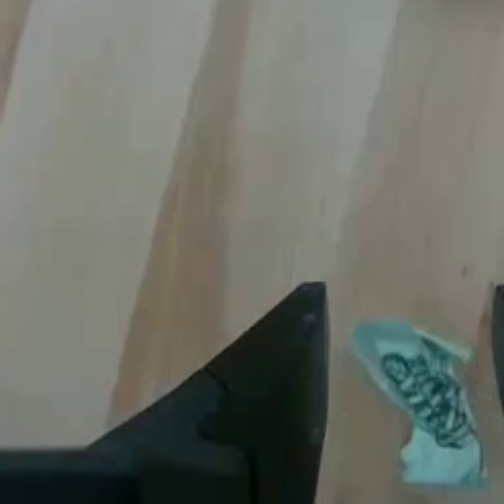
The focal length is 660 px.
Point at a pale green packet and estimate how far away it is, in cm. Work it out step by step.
Location: (409, 358)
Opposite edges: (409, 326), (428, 484)
Apparent size = sqrt((428 - 409)^2 + (484 - 326)^2) = 159 px
Real size ≈ 4.4 cm
Distance from the camera = focal length * real size / apparent size = 660 * 4.4 / 159 = 18.3 cm
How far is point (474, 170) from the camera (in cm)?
17.9
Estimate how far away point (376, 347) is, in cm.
17.7
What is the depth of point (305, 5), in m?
0.171
